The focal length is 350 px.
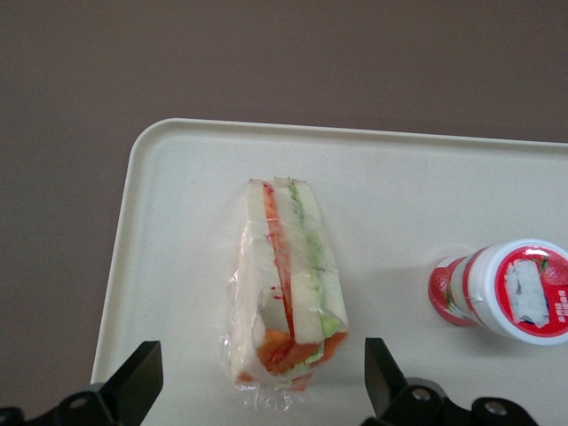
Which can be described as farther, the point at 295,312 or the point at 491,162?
the point at 491,162

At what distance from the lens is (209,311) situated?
250 millimetres

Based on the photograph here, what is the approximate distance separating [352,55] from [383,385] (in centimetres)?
27.4

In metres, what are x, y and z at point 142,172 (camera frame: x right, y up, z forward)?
(-0.113, 0.036, 0.270)

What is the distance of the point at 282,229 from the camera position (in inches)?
7.31

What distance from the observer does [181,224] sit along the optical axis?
0.264 meters

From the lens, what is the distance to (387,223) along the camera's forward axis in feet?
0.871

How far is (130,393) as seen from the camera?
10.9cm

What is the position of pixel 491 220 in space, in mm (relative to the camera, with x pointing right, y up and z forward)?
(159, -2, 267)

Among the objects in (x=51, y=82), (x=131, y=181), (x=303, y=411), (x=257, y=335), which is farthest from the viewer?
(x=51, y=82)

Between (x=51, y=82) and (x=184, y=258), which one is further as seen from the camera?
(x=51, y=82)

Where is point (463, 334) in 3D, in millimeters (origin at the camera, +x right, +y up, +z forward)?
(129, -84, 249)

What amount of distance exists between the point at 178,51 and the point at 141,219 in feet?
0.499

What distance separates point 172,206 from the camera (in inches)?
10.49

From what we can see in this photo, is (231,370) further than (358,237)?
No

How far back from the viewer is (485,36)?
30.5 cm

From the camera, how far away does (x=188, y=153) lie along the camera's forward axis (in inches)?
10.85

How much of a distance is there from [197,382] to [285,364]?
0.110m

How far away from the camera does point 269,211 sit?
0.636 ft

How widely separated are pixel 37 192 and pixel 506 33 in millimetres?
421

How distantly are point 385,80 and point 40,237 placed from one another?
0.308 m

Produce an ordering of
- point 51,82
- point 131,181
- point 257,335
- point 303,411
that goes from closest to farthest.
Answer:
point 257,335
point 303,411
point 131,181
point 51,82

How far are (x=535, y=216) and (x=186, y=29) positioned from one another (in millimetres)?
331
